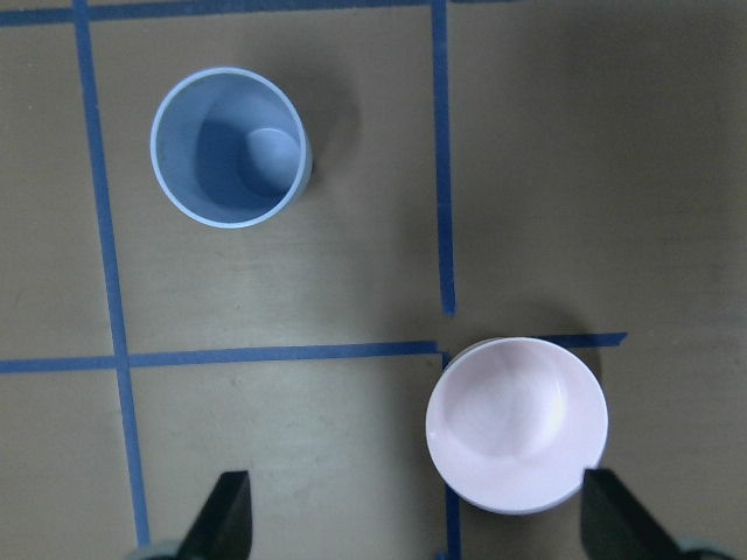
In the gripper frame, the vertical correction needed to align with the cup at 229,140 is 12.9 cm up.
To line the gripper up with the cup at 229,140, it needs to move 10.8 cm to the left.
